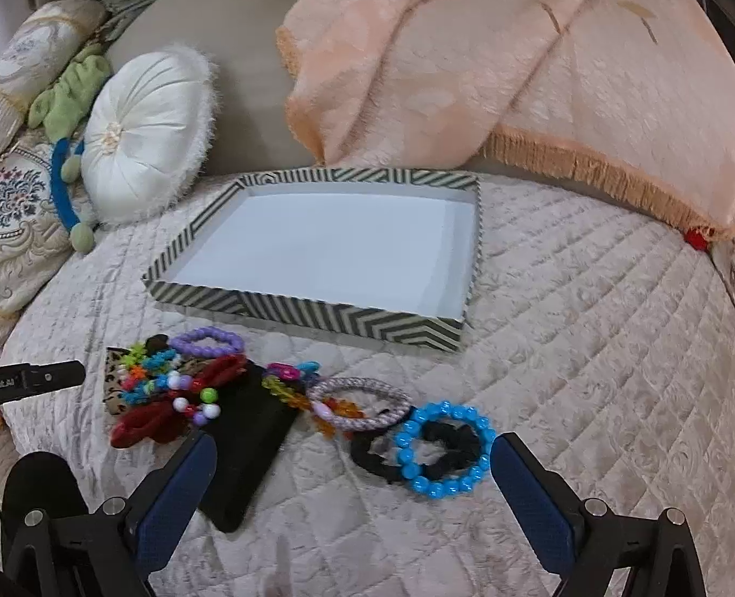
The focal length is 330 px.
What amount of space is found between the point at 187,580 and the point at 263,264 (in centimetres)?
30.0

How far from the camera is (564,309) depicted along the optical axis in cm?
25.5

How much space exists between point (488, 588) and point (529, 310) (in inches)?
8.35

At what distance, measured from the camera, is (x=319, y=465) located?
184 mm

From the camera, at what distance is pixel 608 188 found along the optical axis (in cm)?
37.0

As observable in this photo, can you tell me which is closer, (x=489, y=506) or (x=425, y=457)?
(x=489, y=506)

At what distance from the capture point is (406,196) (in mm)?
400

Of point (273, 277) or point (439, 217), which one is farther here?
point (439, 217)

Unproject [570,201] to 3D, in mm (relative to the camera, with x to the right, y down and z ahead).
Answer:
(276, -140, 380)

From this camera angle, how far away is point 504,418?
0.19m

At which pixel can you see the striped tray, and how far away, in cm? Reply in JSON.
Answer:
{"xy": [345, 245], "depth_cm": 34.1}

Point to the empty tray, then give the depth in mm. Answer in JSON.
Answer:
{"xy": [323, 313], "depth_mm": 244}

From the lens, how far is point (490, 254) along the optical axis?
0.31m

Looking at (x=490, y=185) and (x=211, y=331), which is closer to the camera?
(x=211, y=331)

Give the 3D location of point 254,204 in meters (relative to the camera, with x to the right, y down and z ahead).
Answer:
(-0.158, -0.138, 0.444)

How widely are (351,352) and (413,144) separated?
336mm

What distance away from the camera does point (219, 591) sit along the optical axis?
126mm

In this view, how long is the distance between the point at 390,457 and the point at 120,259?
50.4 cm

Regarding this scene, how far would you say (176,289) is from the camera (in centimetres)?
28.7
